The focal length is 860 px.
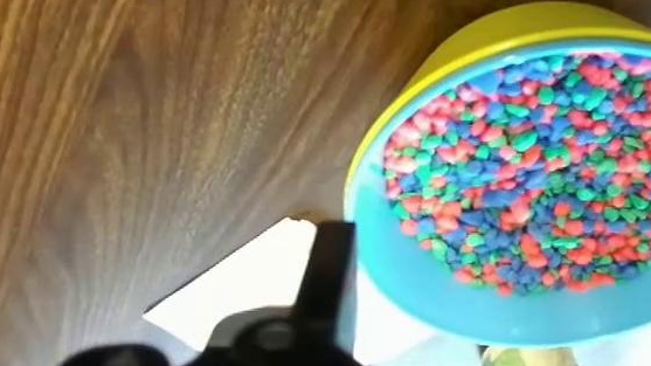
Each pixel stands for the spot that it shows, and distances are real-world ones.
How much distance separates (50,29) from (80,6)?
0.02m

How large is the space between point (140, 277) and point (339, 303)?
14.75 inches

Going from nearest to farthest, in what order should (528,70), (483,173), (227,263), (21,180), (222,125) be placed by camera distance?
(528,70), (483,173), (222,125), (21,180), (227,263)

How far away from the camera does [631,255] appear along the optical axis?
0.38 metres

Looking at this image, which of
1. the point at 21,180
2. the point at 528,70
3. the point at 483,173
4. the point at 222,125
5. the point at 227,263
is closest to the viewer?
the point at 528,70

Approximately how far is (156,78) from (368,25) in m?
0.10

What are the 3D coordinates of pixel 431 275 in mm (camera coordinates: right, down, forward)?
(50, 43, 396)

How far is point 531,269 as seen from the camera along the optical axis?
391mm

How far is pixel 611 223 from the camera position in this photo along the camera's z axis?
0.37 m

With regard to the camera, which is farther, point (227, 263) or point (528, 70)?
point (227, 263)

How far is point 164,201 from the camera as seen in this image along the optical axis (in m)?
0.45

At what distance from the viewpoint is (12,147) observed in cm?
42.3

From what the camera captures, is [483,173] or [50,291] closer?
[483,173]

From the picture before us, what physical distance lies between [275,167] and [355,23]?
0.09 metres

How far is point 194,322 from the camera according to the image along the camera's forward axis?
515 millimetres

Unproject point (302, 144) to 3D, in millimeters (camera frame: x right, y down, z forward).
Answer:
(-10, -19, 413)

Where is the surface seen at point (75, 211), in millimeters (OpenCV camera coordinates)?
(-125, 14, 451)

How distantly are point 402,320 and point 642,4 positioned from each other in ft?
0.78

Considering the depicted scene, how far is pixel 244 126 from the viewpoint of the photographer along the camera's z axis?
40.7 centimetres

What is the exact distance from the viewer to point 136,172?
431mm

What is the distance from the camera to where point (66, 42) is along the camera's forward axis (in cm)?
37.8

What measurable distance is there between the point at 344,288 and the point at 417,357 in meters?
0.42
